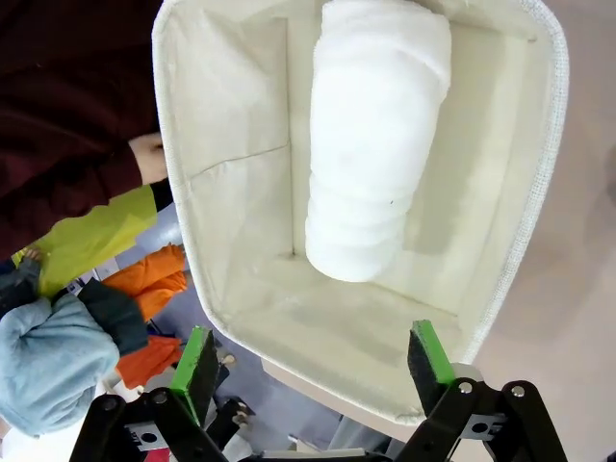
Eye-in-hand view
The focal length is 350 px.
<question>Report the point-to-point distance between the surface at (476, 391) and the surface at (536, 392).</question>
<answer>Estimated: 2.0 cm.</answer>
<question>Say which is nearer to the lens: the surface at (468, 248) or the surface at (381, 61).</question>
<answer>The surface at (381, 61) is closest.</answer>
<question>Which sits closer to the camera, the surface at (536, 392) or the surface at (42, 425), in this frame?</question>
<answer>That would be the surface at (536, 392).</answer>
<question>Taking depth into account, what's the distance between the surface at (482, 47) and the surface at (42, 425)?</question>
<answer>Around 163.5 cm, point to point.</answer>
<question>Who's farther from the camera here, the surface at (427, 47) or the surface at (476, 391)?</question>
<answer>My answer is the surface at (427, 47).</answer>
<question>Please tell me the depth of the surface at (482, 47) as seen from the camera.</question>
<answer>The camera is 19.9 cm from the surface at (482, 47).</answer>
